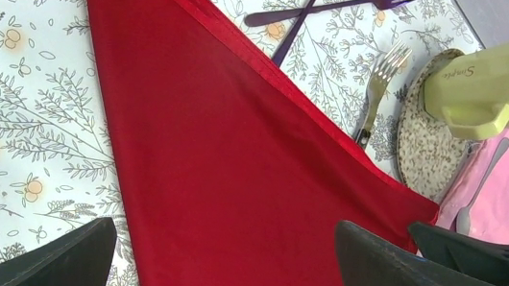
my fingertips and the silver spoon at (x=463, y=220): how far apart, in cm? Roughly is fine. Say it as you would aloud.

Forty-four centimetres.

For alignment with the speckled saucer at (x=429, y=154), is a rightward move of the end effector required? True or false?

True.

Distance the end effector must still advance to come level with the speckled saucer at (x=429, y=154), in cm? Roughly is fine. Say it as you would aloud.

Twenty-three centimetres.

Relative to my gripper, is the yellow-green mug at (x=487, y=93) on the left or the right?

Right.

How far past the fingertips, in the pointing direction, is the napkin at (x=239, y=178), in cm? Roughly is fine. Say it as you would aloud.

Fourteen centimetres.

For alignment with the napkin at (x=239, y=178), is a rightward move of the end effector required? True or false?

True.

